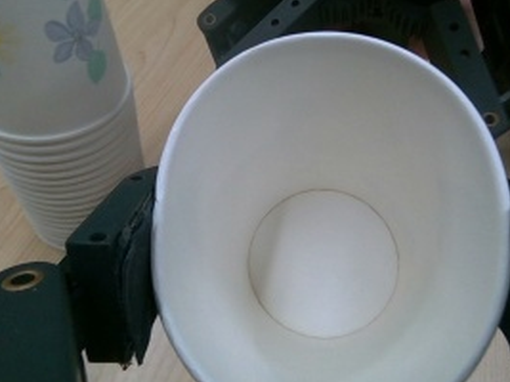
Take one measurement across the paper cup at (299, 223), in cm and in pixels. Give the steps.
True span ≈ 6.9 cm
Endpoints: (155, 223), (509, 223)
Span in pixels = 509 − 155 = 354 px
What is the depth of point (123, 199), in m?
0.081
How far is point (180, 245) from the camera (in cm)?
8.9
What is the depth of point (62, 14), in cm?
14.9
